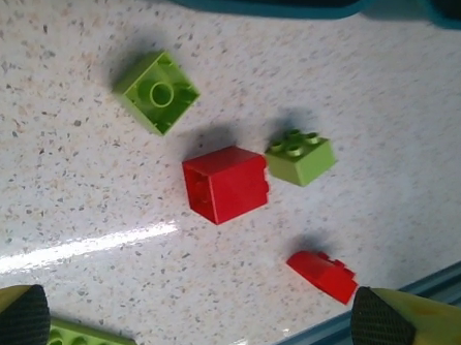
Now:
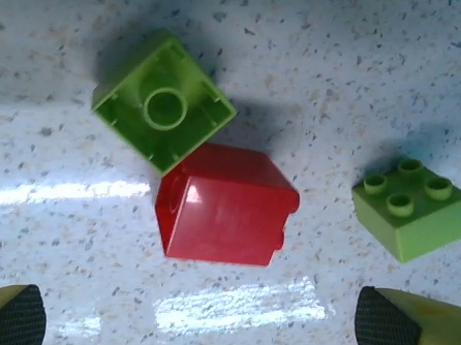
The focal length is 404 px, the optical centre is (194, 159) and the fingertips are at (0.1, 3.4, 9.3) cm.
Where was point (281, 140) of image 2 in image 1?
[219, 122]
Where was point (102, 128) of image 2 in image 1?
[113, 118]
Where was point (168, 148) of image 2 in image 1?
[164, 119]
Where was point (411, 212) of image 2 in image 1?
[301, 152]
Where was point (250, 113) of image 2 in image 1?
[200, 105]
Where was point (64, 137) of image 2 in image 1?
[89, 127]
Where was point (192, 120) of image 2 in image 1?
[176, 102]
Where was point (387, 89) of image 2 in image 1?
[272, 87]
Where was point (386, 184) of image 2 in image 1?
[283, 144]
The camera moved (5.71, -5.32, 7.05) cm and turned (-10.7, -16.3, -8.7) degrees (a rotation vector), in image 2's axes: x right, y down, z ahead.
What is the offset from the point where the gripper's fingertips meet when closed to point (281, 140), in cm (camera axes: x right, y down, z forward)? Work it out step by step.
Match in image 1: (219, 122)
Lens distortion: small
Without the rotation = (219, 122) rotated by (10.7, 16.3, 8.7) degrees = (355, 53)
Parallax in y = 53 - 140 = -87 px
Pixels from centre = 53 - 159 = -106 px
Depth = (focal length * move down - pixels from centre * move ahead) / parallax = (404 * (-5.32) - (-106) * 7.05) / (-87) = (-2149.28 - (-747.3)) / (-87) = -1401.98 / (-87) = 16.1 cm
Right of the camera = (x - centre x) * depth / focal length = (281 - 194) * 16.1 / 404 = 3.5 cm
Down from the camera = (y - centre y) * depth / focal length = (140 - 159) * 16.1 / 404 = -0.8 cm
From the fingertips = (right, down, depth) - fingertips = (3.5, -0.8, 16.1) - (0.1, 3.4, 9.3) = (3.4, -4.2, 6.8) cm
Between the fingers? no
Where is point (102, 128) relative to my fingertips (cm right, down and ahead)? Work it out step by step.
Match in image 1: (113, 118)
Lens distortion: small
Without the rotation = (113, 118) rotated by (10.7, 16.3, 8.7) degrees = (241, 37)
Parallax in x = 241 - 102 = 139 px
Pixels from centre = 241 - 194 = 47 px
Depth = (focal length * move right - pixels from centre * move ahead) / parallax = (404 * 5.71 - 47 * 7.05) / 139 = (2306.84 - 331.35) / 139 = 1975.49 / 139 = 14.2 cm
Right of the camera = (x - centre x) * depth / focal length = (102 - 194) * 14.2 / 404 = -3.2 cm
Down from the camera = (y - centre y) * depth / focal length = (128 - 159) * 14.2 / 404 = -1.1 cm
From the fingertips = (right, down, depth) - fingertips = (-3.2, -1.1, 14.2) - (0.1, 3.4, 9.3) = (-3.3, -4.5, 4.9) cm
Between the fingers? no
